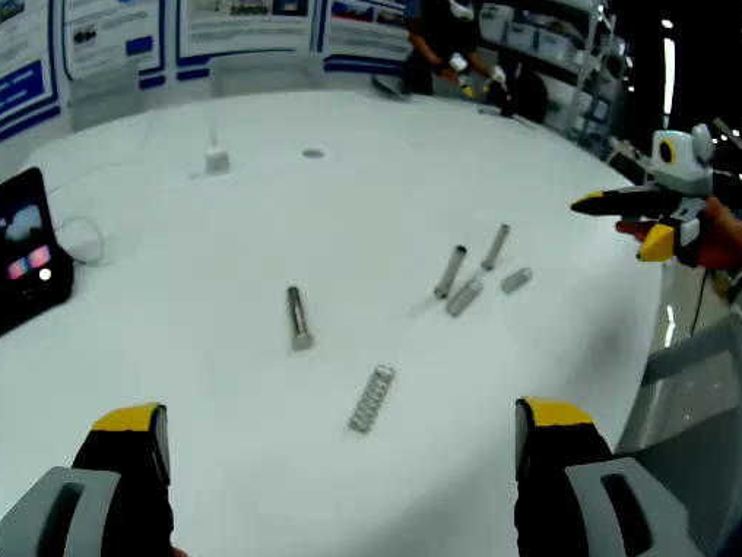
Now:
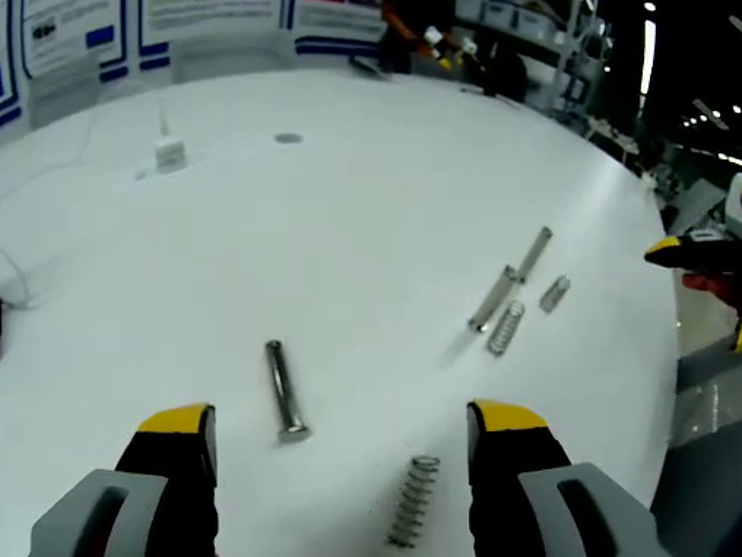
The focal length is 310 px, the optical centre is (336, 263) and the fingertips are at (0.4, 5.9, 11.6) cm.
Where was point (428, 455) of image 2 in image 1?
[385, 365]
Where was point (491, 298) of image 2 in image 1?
[449, 272]
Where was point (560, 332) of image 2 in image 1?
[515, 309]
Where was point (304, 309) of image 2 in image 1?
[317, 274]
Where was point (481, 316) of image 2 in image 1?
[443, 286]
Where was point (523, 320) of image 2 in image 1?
[481, 295]
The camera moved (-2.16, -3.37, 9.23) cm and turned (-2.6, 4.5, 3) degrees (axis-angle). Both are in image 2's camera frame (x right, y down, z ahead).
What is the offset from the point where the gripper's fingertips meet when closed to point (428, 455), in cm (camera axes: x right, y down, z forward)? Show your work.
Match in image 1: (385, 365)
Lens distortion: too large to triangulate
Estimated depth ≈ 14.2 cm
Right of the camera ≈ 5.1 cm
Down from the camera ≈ 10.6 cm
From the fingertips = (right, down, depth) − fingertips = (5.1, 10.6, 14.2) − (0.4, 5.9, 11.6) = (4.7, 4.7, 2.6) cm
Would closing now pinch that exact spot? no
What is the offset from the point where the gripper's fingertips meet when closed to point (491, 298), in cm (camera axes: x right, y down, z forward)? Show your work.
Match in image 1: (449, 272)
Lens distortion: too large to triangulate
Estimated depth ≈ 18.9 cm
Right of the camera ≈ 10.4 cm
Down from the camera ≈ 2.4 cm
From the fingertips = (right, down, depth) − fingertips = (10.4, 2.4, 18.9) − (0.4, 5.9, 11.6) = (10.0, -3.5, 7.3) cm
Would closing now pinch that exact spot? no
